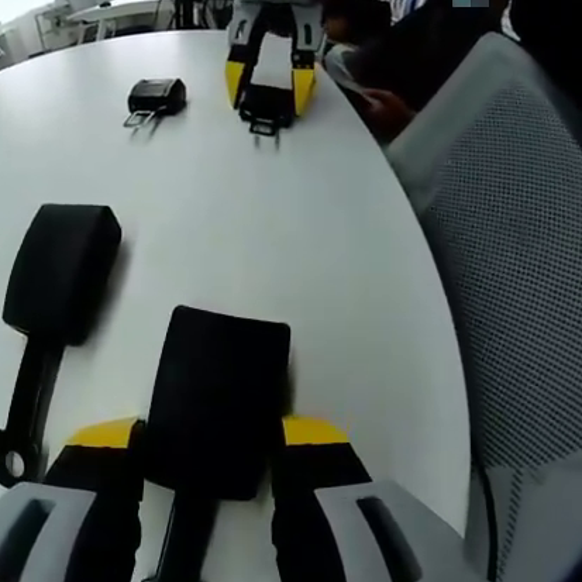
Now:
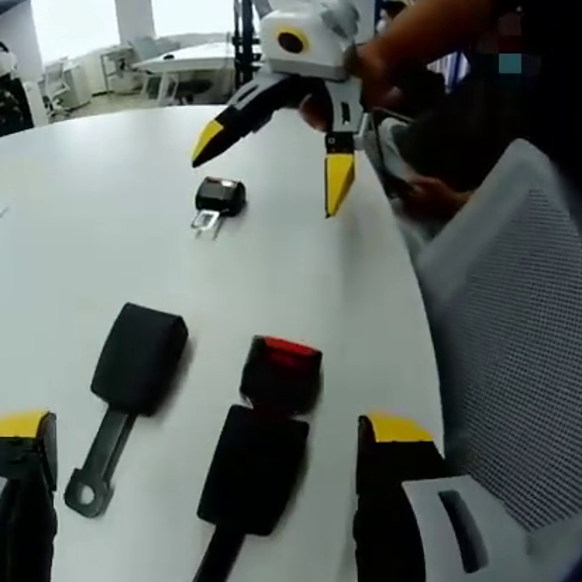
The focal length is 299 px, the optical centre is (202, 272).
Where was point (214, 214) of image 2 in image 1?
[150, 113]
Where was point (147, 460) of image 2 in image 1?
[84, 406]
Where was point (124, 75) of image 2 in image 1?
[60, 32]
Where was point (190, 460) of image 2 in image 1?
[140, 398]
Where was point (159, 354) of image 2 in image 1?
[82, 257]
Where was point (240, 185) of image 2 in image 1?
[178, 82]
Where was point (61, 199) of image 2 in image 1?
out of view
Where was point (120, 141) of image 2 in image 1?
[50, 74]
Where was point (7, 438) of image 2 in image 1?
on the gripper
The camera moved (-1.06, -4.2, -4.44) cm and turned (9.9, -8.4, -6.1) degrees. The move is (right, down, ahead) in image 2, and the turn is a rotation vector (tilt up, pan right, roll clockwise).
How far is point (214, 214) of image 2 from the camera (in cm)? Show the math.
Match in image 1: (150, 113)
Lens distortion: too large to triangulate
Estimated depth ≈ 32.0 cm
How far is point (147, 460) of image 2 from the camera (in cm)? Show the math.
Match in image 1: (84, 406)
Lens distortion: too large to triangulate
Estimated depth ≈ 16.6 cm
